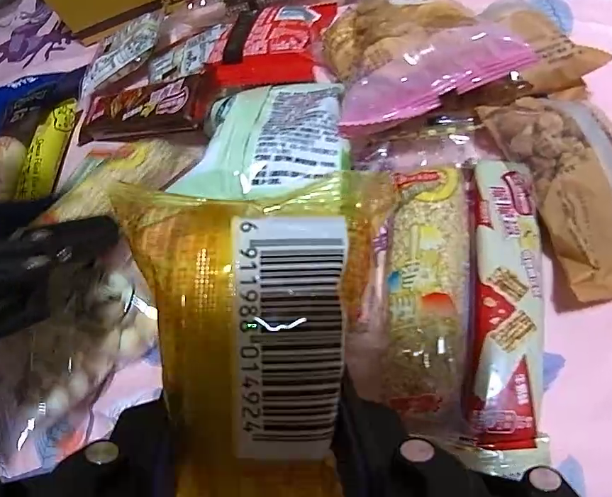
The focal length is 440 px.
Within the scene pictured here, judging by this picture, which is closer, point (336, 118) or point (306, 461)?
point (306, 461)

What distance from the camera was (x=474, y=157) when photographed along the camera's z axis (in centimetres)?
17.0

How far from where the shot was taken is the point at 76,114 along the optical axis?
0.27 m

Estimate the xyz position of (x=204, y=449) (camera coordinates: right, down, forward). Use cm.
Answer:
(-2.2, 4.4, 8.7)

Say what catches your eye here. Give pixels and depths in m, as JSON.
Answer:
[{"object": "golden-yellow packet", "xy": [196, 278], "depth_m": 0.090}]

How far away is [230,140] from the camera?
0.544 feet

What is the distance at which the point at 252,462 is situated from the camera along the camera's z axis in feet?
0.28

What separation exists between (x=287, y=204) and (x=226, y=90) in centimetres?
13.0

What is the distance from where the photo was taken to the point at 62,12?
0.27 metres

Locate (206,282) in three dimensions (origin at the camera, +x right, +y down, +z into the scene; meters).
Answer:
(-0.021, 0.007, 0.090)

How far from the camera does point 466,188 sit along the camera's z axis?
161mm

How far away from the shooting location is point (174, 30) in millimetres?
251

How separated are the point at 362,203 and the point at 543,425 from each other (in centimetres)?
10.8

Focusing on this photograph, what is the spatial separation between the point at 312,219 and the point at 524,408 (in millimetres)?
101

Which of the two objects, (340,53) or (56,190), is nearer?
(340,53)

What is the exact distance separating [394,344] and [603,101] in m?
0.17

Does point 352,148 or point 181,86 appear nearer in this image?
point 352,148

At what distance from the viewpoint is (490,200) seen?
6.22 inches
